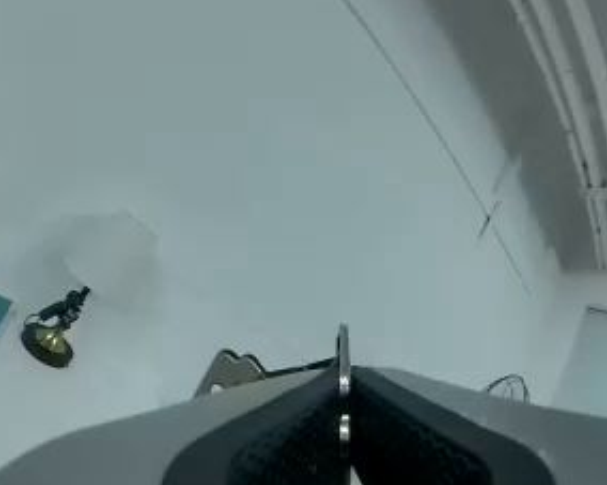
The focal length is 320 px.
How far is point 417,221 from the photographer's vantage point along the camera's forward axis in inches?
54.13

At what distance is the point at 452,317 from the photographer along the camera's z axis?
156.3 cm

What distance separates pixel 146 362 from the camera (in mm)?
905

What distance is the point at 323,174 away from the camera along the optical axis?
1124mm

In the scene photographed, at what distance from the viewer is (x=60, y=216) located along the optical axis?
767mm

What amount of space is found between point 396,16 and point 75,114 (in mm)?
1327

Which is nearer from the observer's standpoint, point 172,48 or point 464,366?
point 172,48

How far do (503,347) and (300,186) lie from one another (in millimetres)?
1812

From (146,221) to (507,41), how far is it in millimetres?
2419

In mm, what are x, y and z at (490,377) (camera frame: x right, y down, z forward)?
(1188, 921, 1851)

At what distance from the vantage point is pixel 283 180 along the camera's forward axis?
1052 millimetres

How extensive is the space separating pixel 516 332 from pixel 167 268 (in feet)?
7.292

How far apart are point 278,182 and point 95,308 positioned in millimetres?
657

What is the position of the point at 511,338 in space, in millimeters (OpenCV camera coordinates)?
(1420, 713, 1951)

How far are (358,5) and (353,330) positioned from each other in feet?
4.389

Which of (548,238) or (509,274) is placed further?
(548,238)

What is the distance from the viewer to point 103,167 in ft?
2.636

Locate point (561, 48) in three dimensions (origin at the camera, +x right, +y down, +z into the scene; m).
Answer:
(1.254, -0.944, 1.106)

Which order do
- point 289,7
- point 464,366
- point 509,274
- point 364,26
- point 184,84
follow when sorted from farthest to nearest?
point 509,274, point 464,366, point 364,26, point 289,7, point 184,84

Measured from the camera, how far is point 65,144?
29.42 inches

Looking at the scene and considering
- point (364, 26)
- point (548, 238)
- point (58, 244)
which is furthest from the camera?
point (548, 238)

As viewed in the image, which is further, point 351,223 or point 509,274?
point 509,274

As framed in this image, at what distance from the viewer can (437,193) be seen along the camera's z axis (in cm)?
142.2
